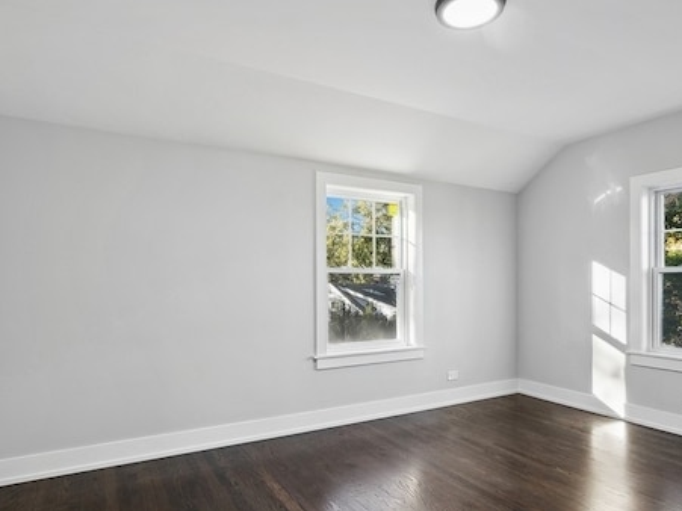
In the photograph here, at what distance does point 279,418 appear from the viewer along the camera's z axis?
146 inches

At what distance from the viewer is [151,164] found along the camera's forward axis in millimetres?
3366

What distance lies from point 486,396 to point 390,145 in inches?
112

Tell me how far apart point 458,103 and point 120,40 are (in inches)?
93.6

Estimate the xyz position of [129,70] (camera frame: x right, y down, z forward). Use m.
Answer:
(-1.30, -1.14, 2.87)

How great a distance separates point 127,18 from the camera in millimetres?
2496

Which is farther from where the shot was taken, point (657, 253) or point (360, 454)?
point (657, 253)

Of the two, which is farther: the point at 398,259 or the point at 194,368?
the point at 398,259

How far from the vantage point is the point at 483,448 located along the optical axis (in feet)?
11.1

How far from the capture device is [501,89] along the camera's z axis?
132 inches

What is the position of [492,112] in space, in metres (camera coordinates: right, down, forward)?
(1.26, -1.18, 3.79)

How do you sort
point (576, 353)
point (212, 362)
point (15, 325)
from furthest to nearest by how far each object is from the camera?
point (576, 353) → point (212, 362) → point (15, 325)

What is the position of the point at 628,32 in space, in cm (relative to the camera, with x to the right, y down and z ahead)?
(164, -127, 261)

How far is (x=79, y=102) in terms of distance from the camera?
2.99 meters

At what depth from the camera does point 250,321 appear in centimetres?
365

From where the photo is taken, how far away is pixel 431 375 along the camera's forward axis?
4.53m

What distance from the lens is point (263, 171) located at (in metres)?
3.78

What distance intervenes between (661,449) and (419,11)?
11.4ft

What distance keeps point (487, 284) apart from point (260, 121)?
9.85 ft

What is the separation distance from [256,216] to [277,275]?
0.51 m

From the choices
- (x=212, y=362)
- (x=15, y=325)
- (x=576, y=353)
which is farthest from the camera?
(x=576, y=353)

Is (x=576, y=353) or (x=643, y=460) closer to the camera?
(x=643, y=460)

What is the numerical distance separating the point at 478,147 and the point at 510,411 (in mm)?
2568
